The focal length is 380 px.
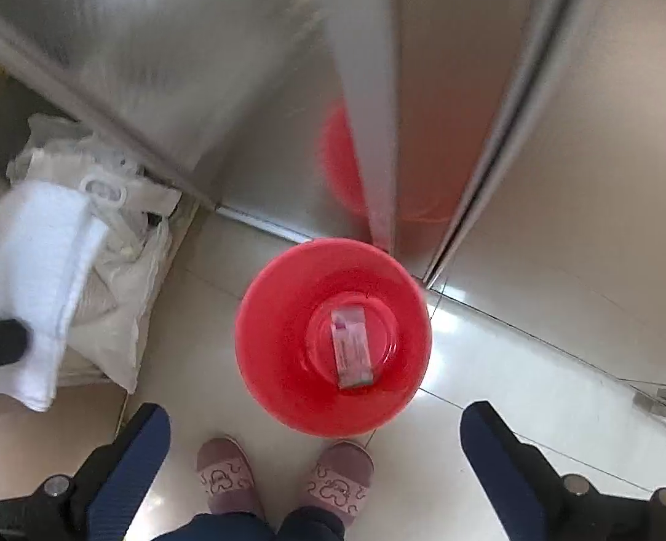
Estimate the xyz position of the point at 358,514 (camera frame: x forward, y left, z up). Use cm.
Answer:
(53.9, -4.8, -41.3)

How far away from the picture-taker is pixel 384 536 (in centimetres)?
52.6

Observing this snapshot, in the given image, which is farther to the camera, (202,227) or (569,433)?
(202,227)

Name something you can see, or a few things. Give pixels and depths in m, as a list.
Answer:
- red bin (334, 337): 0.540 m
- pale tiled floor (529, 374): 0.520 m

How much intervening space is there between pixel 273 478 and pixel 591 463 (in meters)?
0.56

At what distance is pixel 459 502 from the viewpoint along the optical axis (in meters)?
0.52

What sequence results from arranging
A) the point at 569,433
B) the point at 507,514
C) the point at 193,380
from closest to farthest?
the point at 507,514
the point at 569,433
the point at 193,380

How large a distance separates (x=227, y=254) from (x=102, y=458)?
58.7 cm

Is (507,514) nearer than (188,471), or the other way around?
(507,514)

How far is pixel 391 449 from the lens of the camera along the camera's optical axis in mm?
553

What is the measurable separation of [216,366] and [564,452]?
62.0 centimetres

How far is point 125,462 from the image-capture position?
0.07 meters

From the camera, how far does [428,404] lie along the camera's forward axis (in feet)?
1.82

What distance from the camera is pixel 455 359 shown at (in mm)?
549

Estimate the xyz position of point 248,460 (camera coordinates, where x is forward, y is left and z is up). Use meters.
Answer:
(0.583, 0.146, -0.331)

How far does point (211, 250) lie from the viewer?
641 millimetres

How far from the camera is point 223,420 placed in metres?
0.60

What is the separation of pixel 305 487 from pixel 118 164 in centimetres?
56.9
